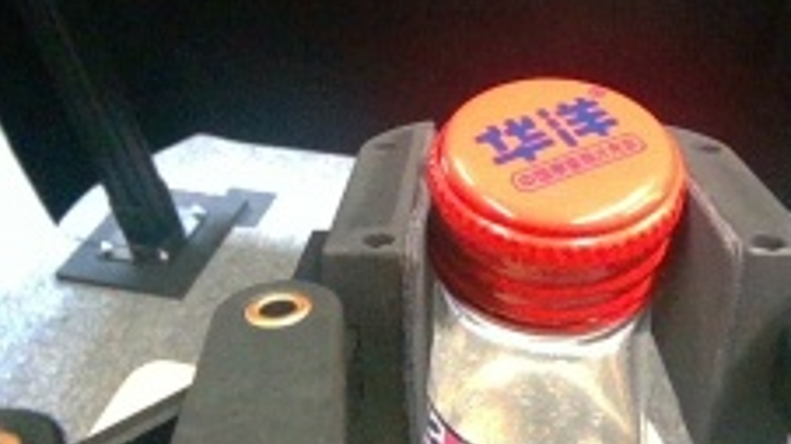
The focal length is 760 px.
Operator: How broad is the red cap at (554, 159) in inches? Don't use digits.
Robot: one inch
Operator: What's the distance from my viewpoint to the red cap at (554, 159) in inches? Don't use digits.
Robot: four inches
